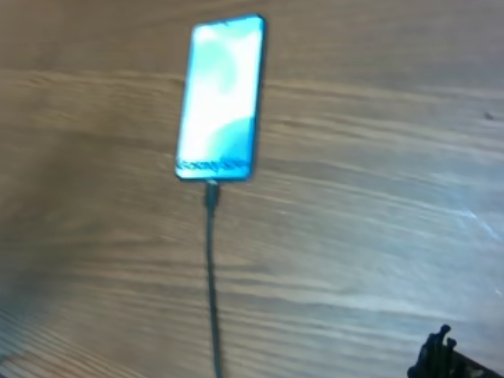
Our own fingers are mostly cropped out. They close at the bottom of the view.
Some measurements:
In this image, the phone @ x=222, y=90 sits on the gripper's right.
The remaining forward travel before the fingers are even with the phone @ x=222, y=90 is 351 mm.
